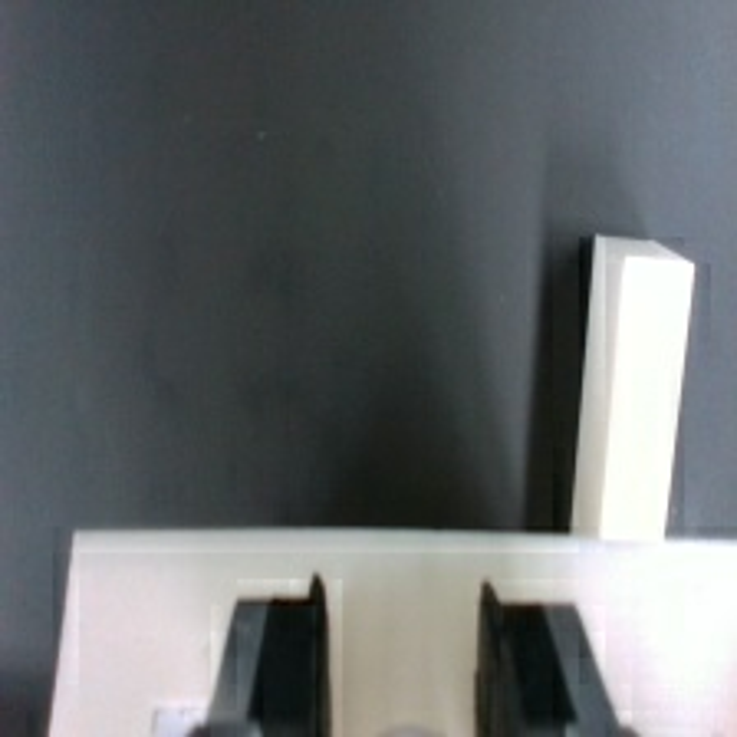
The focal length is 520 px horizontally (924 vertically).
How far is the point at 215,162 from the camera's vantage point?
0.195 metres

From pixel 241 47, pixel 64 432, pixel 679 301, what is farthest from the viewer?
pixel 64 432

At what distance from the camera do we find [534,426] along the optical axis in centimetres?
19.9

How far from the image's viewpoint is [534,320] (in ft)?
0.635

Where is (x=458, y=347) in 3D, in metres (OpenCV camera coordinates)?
(0.032, -0.003, 0.197)

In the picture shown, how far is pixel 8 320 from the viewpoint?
212mm

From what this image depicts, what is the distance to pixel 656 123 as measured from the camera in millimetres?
180

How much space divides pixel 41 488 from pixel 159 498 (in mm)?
52

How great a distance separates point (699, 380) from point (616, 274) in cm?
5.4

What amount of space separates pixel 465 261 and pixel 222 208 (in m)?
0.093

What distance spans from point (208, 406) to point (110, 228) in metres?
0.054

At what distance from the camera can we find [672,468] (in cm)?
19.7

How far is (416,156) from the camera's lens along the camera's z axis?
0.619 feet

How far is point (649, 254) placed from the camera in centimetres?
16.5

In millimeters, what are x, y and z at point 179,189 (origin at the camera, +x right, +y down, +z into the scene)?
(-74, -37, 198)

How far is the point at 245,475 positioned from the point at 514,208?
121 mm

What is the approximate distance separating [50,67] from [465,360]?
16.8cm

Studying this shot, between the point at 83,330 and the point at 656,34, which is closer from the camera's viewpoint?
the point at 656,34

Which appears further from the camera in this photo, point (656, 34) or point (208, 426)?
point (208, 426)

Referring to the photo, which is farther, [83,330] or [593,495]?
[83,330]

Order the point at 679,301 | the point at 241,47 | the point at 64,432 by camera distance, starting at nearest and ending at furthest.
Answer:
the point at 679,301
the point at 241,47
the point at 64,432

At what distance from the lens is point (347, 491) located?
0.689ft

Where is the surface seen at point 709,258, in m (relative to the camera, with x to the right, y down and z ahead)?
(0.119, -0.021, 0.185)
